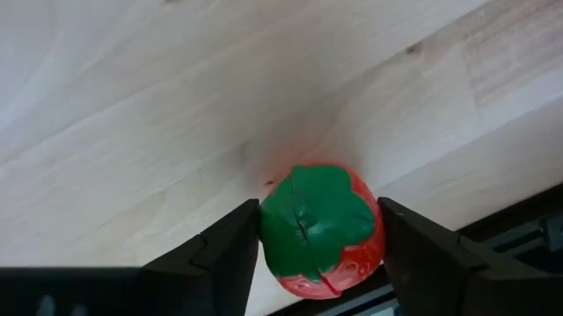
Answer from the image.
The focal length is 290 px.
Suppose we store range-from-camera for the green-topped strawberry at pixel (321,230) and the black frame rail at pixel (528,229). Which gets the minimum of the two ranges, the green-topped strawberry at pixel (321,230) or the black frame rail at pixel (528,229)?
the green-topped strawberry

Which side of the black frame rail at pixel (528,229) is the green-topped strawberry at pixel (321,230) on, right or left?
left

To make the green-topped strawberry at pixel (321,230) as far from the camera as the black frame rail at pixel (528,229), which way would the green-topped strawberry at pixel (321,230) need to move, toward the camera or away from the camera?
away from the camera

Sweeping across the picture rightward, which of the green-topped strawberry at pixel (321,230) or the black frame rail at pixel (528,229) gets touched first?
the green-topped strawberry

